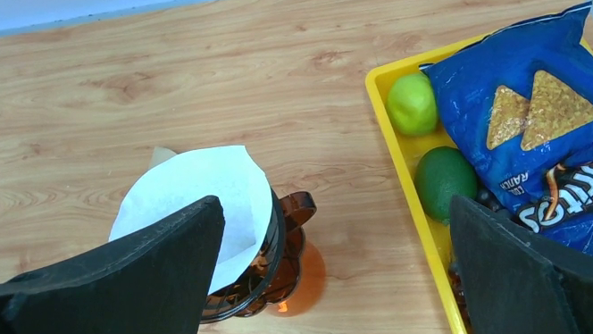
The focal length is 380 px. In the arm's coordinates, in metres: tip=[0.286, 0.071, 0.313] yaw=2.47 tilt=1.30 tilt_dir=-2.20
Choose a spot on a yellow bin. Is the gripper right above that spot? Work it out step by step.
Yellow bin: at (378, 80)
Going straight down, the gripper lands at: (377, 287)
Offset right in the image ≈ 0.016 m
Offset up in the image ≈ 0.227 m
Image right, in the arm's axes = (cos(yaw), sin(yaw)) = (cos(2.47), sin(2.47)) = (-0.783, 0.622)
Image up, in the arm's axes = (-sin(yaw), cos(yaw)) = (-0.622, -0.783)
Move = offset right × image right + offset up × image up = 0.016 × (-0.783, 0.622) + 0.227 × (-0.622, -0.783) = (-0.154, -0.168) m
Target = tip + move = (0.286, 0.071) + (-0.154, -0.168) = (0.132, -0.097) m
Length of the move = √((-0.154)² + (-0.168)²) = 0.228 m
Lined up (within 0.02 m)? 0.228 ≥ 0.02, so no
